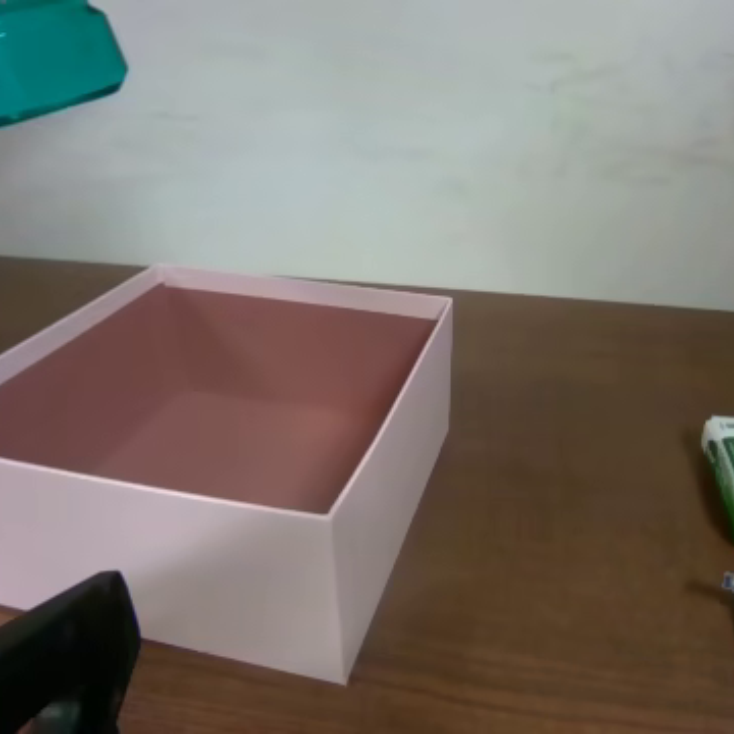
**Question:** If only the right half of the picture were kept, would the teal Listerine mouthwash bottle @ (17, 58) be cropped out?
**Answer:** yes

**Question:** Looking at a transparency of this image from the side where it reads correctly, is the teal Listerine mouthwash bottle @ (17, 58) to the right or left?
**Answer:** left

